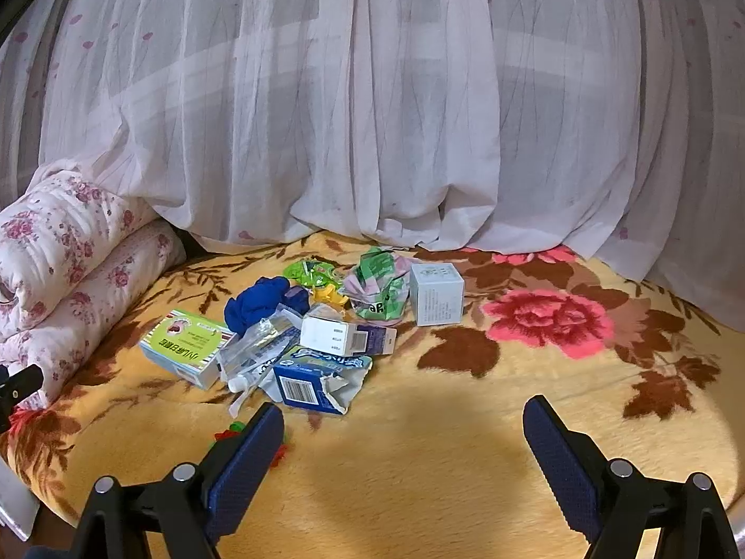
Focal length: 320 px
**Question:** the small white box at pixel <437, 285> broader than 10cm
**Answer:** No.

**Question:** How far do you reckon the small white box at pixel <437, 285> is from the yellow blanket at pixel <410, 511>?
**Answer:** 26.7cm.

**Question:** Compare the yellow blanket with the small white box at pixel <437, 285>: which one is closer to the camera?
**Answer:** The yellow blanket.

